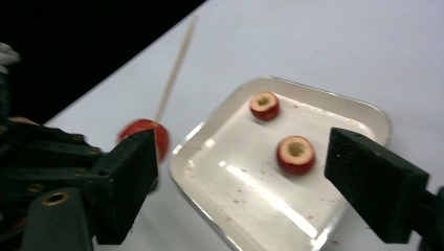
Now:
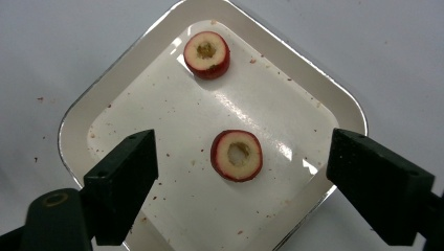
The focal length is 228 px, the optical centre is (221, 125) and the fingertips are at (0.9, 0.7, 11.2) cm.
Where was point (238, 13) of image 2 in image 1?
[280, 82]
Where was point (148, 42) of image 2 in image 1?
[224, 109]
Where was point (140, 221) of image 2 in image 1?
[224, 220]
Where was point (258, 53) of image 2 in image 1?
[298, 102]
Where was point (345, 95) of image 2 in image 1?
[364, 106]
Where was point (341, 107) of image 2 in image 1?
[368, 117]
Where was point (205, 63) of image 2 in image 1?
[264, 106]
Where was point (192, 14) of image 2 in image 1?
[253, 89]
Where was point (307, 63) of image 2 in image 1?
[331, 94]
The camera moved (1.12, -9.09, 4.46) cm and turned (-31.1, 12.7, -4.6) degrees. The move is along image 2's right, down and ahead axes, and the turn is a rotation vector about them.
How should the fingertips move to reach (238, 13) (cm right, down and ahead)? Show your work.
Same point in image 1: (280, 82)
Lens distortion: small
Corrected for the turn = (280, 82) rotated by (31.1, -12.7, 4.6) degrees = (247, -68)
Shift in y = -68 - 13 = -81 px
Pixels from centre = -68 - 125 = -193 px
Depth = (focal length · move down - pixels from centre · move ahead) / shift = (228 · (-9.09) - (-193) · 4.46) / (-81) = (-2072.52 - (-860.78)) / (-81) = -1211.74 / (-81) = 15.0 cm
Right of the camera = (x - centre x) · depth / focal length = (238 - 221) · 15.0 / 228 = 1.1 cm
Down from the camera = (y - centre y) · depth / focal length = (13 - 125) · 15.0 / 228 = -7.4 cm
Offset = (right, down, depth) - fingertips = (1.1, -7.4, 15.0) - (0.9, 0.7, 11.2) = (0.2, -8.1, 3.8) cm
If I closed now, would that point be between the fingertips? no
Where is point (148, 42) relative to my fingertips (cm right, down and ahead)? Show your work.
Same point in image 1: (224, 109)
Lens distortion: small
Corrected for the turn = (224, 109) rotated by (31.1, -12.7, 4.6) degrees = (174, -40)
Shift in y = -40 - 42 = -82 px
Pixels from centre = -40 - 125 = -165 px
Depth = (focal length · move down - pixels from centre · move ahead) / shift = (228 · (-9.09) - (-165) · 4.46) / (-82) = (-2072.52 - (-735.9)) / (-82) = -1336.62 / (-82) = 16.3 cm
Right of the camera = (x - centre x) · depth / focal length = (148 - 221) · 16.3 / 228 = -5.2 cm
Down from the camera = (y - centre y) · depth / focal length = (42 - 125) · 16.3 / 228 = -5.9 cm
Offset = (right, down, depth) - fingertips = (-5.2, -5.9, 16.3) - (0.9, 0.7, 11.2) = (-6.1, -6.6, 5.1) cm
If I closed now, would that point be between the fingertips? no
